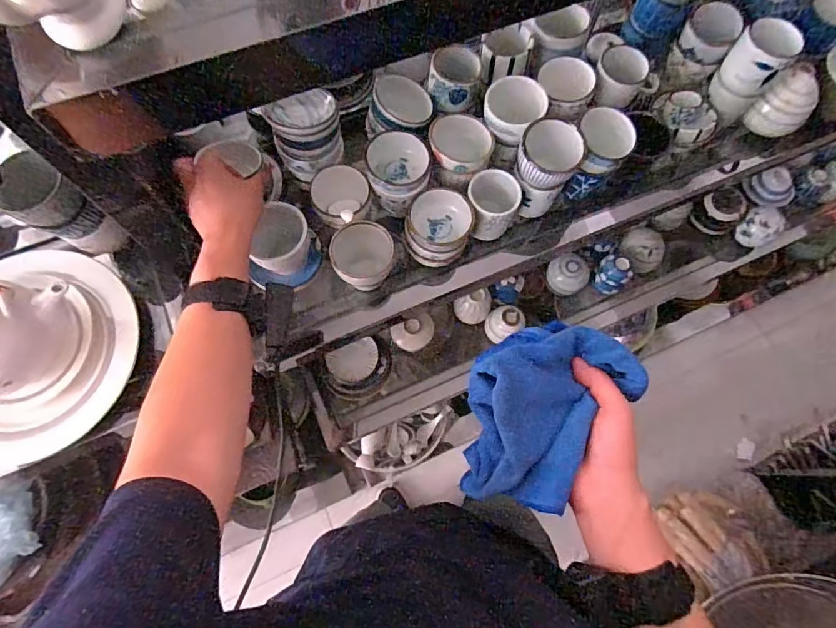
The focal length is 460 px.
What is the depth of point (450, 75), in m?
0.572
